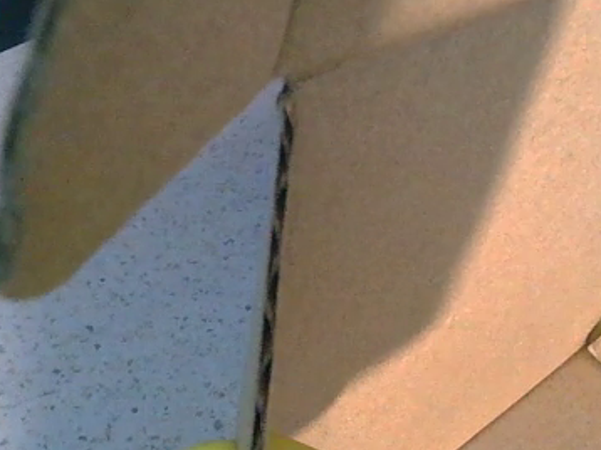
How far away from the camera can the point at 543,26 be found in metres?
0.078

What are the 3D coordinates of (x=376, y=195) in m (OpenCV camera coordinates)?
(0.009, -0.003, 0.077)

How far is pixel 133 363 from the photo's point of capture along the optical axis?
0.305 metres

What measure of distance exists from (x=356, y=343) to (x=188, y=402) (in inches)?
8.23

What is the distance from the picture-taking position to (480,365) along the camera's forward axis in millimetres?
172

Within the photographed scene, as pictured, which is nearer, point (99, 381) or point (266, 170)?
point (99, 381)

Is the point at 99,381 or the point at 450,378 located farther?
the point at 99,381

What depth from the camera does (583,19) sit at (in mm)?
83

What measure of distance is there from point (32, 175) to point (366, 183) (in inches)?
1.54

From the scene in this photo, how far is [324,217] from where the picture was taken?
0.072 metres

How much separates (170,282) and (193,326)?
30 mm

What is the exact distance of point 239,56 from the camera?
51mm

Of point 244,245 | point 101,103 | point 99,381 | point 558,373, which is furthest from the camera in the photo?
point 244,245

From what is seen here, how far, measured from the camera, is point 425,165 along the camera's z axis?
8.0 cm

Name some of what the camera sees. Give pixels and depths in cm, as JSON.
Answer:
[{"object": "upright cardboard wall", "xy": [486, 172], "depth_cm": 9.3}]

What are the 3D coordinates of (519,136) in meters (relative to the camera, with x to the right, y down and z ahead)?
(0.030, -0.012, 0.093)

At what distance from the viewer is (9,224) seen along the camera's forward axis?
47mm

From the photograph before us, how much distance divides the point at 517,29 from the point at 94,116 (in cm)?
5.0
